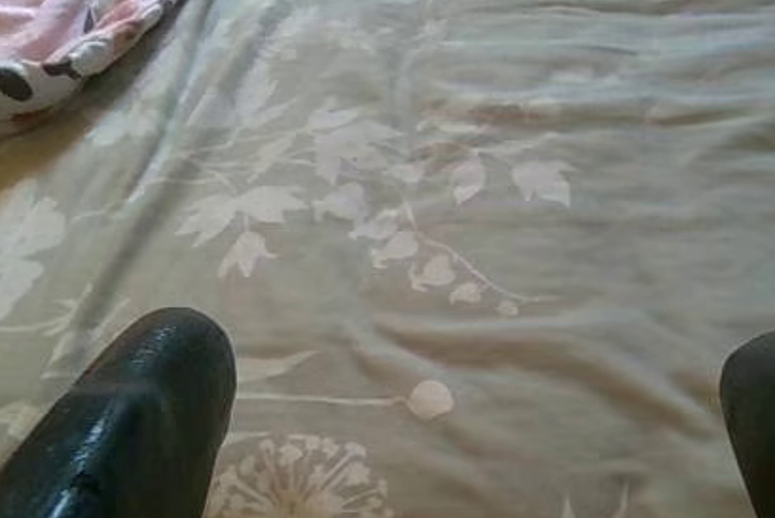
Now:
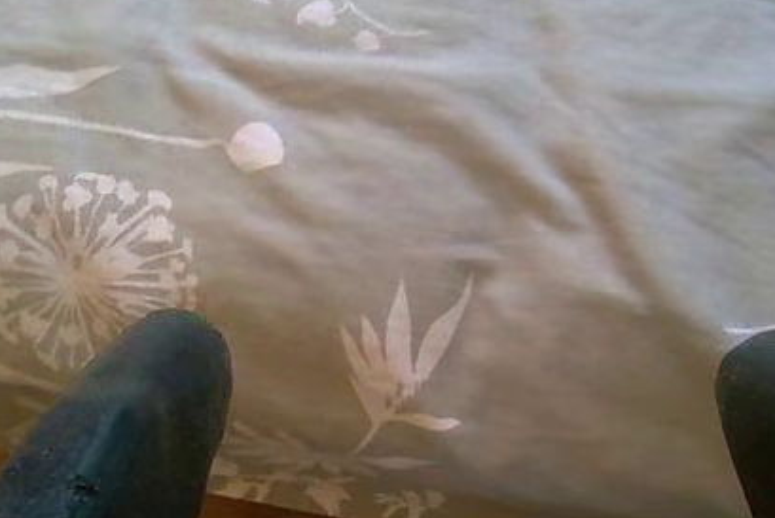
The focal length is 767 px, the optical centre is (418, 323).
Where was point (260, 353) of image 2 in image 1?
out of view
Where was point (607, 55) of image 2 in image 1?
[705, 295]
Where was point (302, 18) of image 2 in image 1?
[454, 298]
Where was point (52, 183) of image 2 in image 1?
[269, 445]
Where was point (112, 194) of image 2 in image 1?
[318, 449]
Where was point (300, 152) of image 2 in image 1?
[466, 399]
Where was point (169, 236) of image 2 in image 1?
[366, 479]
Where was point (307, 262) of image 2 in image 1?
[483, 489]
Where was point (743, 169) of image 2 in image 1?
out of view
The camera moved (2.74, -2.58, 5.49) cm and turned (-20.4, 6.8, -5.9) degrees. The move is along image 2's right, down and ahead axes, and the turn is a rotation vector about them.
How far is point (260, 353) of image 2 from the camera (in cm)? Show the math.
Match in image 1: out of view, so can't triangulate
Estimated depth ≈ 28.5 cm
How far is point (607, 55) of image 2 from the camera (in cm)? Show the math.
Match in image 1: (705, 295)
Lens distortion: small
Corrected for the turn = (705, 295) rotated by (20.4, -6.8, 5.9) degrees = (637, 40)
Parallax in x = 637 - 607 = 30 px
Pixels from centre = 637 - 418 = 219 px
Depth = (focal length · move right - pixels from centre · move ahead) / parallax = (767 · 2.74 - 219 · 5.49) / 30 = (2101.58 - 1202.31) / 30 = 899.27 / 30 = 30.0 cm
